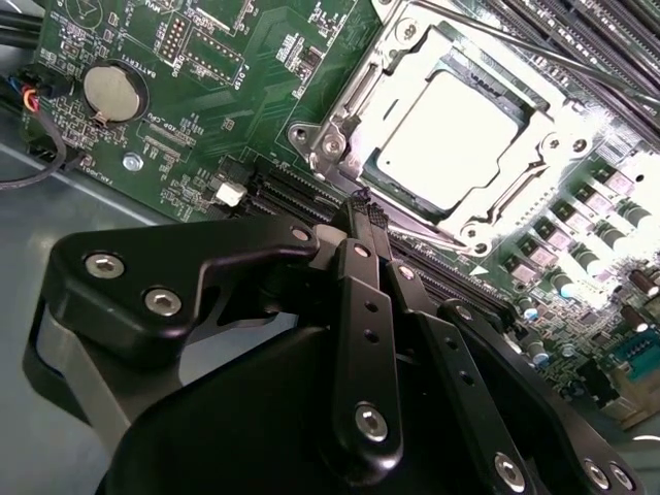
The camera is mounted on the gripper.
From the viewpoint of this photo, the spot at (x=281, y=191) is 16.9 centimetres away.
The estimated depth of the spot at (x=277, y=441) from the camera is 6.2 centimetres.
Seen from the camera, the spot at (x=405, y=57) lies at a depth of 13.7 centimetres.
